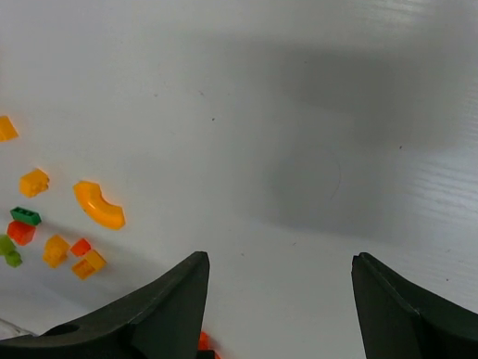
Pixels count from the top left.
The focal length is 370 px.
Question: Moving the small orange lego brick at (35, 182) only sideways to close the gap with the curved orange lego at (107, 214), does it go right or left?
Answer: Right.

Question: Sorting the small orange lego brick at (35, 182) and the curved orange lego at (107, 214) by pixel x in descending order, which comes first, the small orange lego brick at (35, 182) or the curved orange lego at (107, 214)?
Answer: The curved orange lego.

